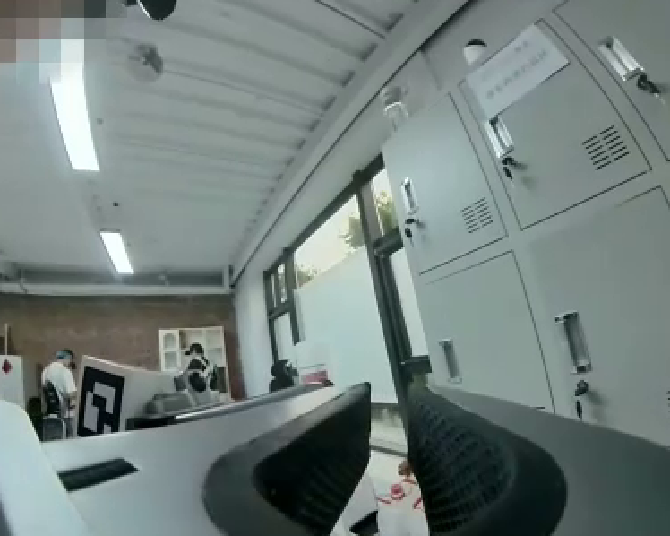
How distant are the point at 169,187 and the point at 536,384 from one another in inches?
117.44

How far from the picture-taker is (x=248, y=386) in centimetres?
427.4

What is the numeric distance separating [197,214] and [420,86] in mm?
2637

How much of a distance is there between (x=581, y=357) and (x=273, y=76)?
2.013 m

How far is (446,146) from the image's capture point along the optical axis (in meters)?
0.599

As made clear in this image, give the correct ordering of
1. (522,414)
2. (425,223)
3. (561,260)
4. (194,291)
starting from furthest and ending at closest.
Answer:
(194,291) → (425,223) → (561,260) → (522,414)

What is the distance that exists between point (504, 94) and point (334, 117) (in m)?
1.516

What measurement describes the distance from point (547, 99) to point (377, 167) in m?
1.711

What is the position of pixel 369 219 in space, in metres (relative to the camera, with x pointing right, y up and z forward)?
(0.255, 0.363, 1.991)

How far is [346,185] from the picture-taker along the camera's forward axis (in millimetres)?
2341

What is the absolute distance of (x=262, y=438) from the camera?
2.79 inches

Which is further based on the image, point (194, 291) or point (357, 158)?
point (194, 291)

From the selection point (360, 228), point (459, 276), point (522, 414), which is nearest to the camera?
point (522, 414)

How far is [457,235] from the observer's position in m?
0.577

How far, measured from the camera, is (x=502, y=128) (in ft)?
1.525

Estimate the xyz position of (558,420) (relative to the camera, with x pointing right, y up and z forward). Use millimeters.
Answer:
(64, -47, 57)

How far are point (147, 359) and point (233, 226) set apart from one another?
2578 mm

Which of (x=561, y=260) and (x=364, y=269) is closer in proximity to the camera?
(x=561, y=260)

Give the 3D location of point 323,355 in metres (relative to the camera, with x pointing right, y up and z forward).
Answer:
(-0.084, -0.559, 1.708)

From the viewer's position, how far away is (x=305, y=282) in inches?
122.92

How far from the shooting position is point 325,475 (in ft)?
0.264

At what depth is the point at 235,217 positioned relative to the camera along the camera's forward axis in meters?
3.178

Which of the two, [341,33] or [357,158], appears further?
[357,158]
